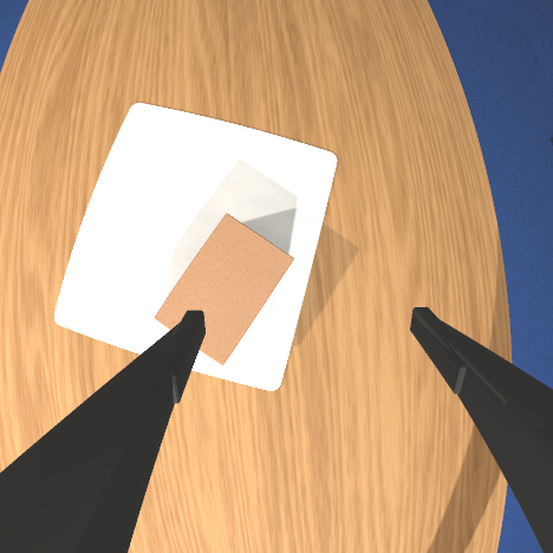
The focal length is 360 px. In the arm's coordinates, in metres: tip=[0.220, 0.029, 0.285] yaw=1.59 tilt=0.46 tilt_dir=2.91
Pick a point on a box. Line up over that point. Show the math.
Box: pixel (226, 285)
Spot straight below the gripper: (257, 319)
Error right in the image ~ -0.030 m
Error up in the image ~ 0.031 m
Image right, in the arm's axes = (cos(yaw), sin(yaw)) = (cos(1.59), sin(1.59)) = (-0.019, 1.000)
Image up, in the arm's axes = (-sin(yaw), cos(yaw)) = (-1.000, -0.019)
Move = error right * image right + error up * image up = -0.030 * (-0.019, 1.000) + 0.031 * (-1.000, -0.019) = (-0.030, -0.031) m
Target = tip + move = (0.220, 0.029) + (-0.030, -0.031) = (0.190, -0.002) m
Distance to move = sqrt((-0.030)**2 + (-0.031)**2) = 0.043 m
Already lined up (within 0.02 m)? 0.043 >= 0.02, so no
